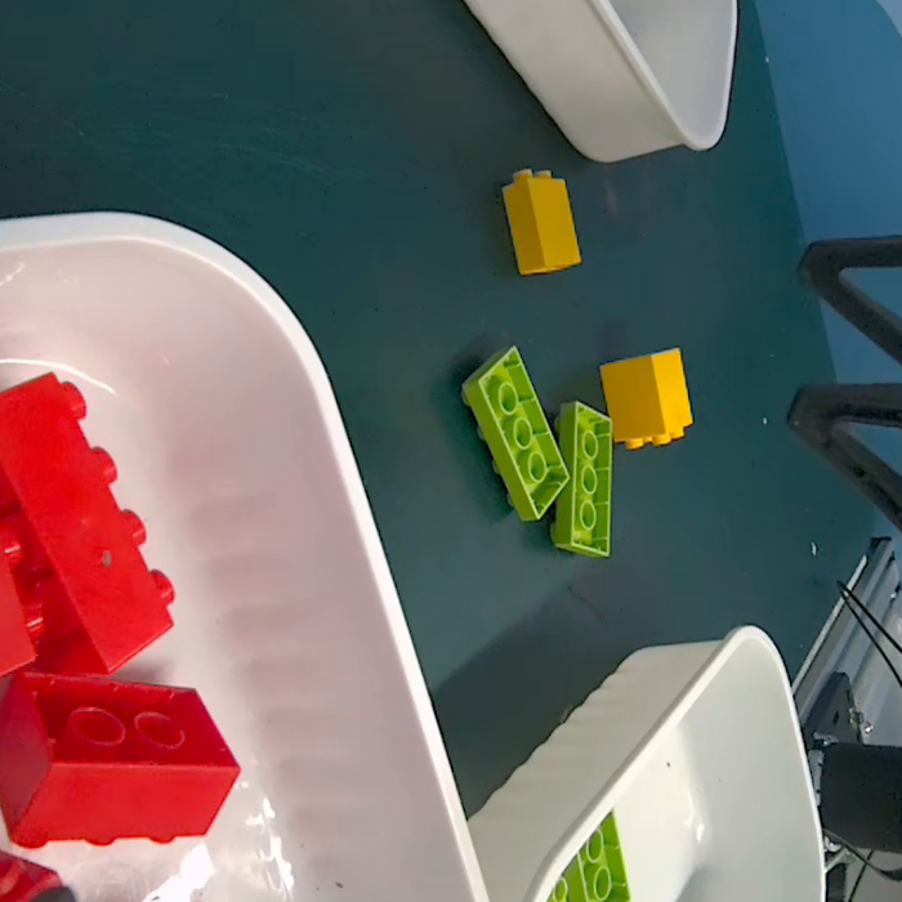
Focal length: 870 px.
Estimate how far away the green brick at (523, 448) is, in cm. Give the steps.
True size ≈ 6.6 cm
Edge pixels: (485, 364), (550, 505)
Size in pixels = √((550 − 485)² + (505 − 364)²) = 155 px
Depth = focal length × true size / size in pixels = 870 × 6.6 / 155 = 37.0 cm
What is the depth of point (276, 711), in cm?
24.8
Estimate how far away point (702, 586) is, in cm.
50.3
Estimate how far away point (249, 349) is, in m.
0.211
